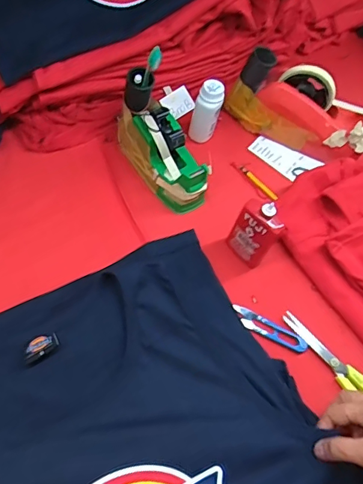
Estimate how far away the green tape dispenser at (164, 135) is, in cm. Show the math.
Endpoints: (128, 71), (189, 212)
Actual size ≈ 21.8 cm
Size in pixels = √((189 - 128)² + (212 - 71)²) = 154 px
Focal length ≈ 460 px
Depth = focal length × actual size / size in pixels = 460 × 21.8 / 154 = 65.1 cm
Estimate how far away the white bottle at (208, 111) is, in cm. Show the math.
Endpoints: (216, 79), (196, 142)
Actual size ≈ 10.4 cm
Size in pixels = √((216 - 196)² + (142 - 79)²) = 66 px
Depth = focal length × actual size / size in pixels = 460 × 10.4 / 66 = 72.5 cm
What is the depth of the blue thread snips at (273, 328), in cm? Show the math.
Endpoints: (234, 310), (308, 349)
Actual size ≈ 10.8 cm
Size in pixels = √((308 - 234)² + (349 - 310)²) = 84 px
Depth = focal length × actual size / size in pixels = 460 × 10.8 / 84 = 59.1 cm
